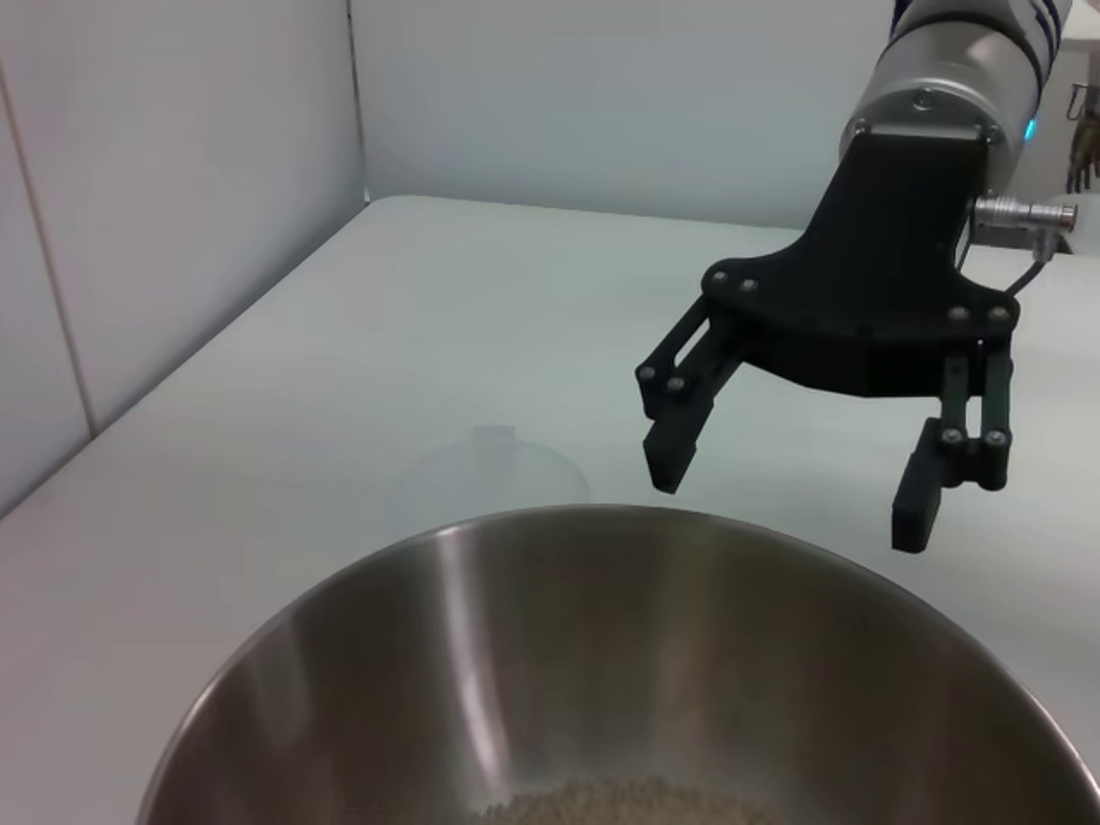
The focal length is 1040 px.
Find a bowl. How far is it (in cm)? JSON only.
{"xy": [499, 657], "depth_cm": 33.5}
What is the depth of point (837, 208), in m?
0.339
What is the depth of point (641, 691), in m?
0.344
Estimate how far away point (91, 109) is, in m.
0.511
